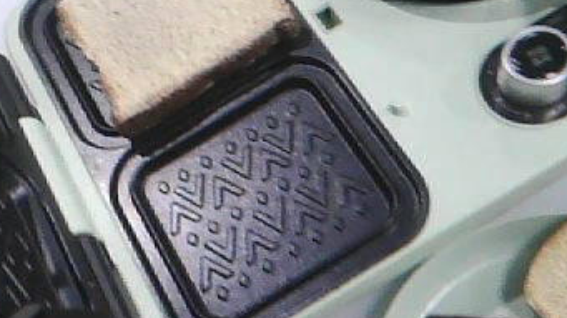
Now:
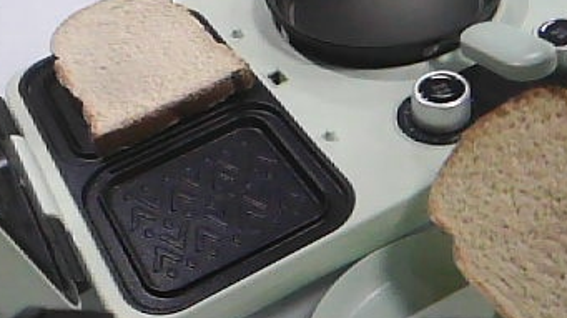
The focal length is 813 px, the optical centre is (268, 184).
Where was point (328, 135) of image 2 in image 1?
[395, 109]
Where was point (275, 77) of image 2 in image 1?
[326, 17]
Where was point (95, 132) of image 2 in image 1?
[118, 115]
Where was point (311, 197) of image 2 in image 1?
[378, 194]
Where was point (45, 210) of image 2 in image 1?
[74, 227]
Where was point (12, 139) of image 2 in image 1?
[23, 126]
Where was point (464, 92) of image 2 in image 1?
out of view
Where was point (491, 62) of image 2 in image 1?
out of view
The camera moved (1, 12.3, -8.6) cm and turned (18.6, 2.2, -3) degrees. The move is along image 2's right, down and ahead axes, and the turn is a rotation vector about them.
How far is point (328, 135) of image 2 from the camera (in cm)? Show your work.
Same point in image 1: (395, 109)
Lens distortion: small
With the camera's turn undone = (395, 109) rotated by (-18.6, -2.2, 3) degrees = (362, 382)
Shift in y = 382 - 135 = 247 px
Pixels from centre = 382 - 184 = 198 px
Depth = (focal length · move down - pixels from centre · move ahead) / shift = (813 · 12.3 - 198 · (-8.6)) / 247 = (9999.9 - (-1702.8)) / 247 = 11702.7 / 247 = 47.4 cm
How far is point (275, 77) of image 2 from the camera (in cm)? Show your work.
Same point in image 1: (326, 17)
Lens distortion: small
With the camera's turn undone = (326, 17) rotated by (-18.6, -2.2, 3) degrees = (296, 286)
Shift in y = 286 - 77 = 209 px
Pixels from centre = 286 - 184 = 102 px
Depth = (focal length · move down - pixels from centre · move ahead) / shift = (813 · 12.3 - 102 · (-8.6)) / 209 = (9999.9 - (-877.2)) / 209 = 10877.1 / 209 = 52.0 cm
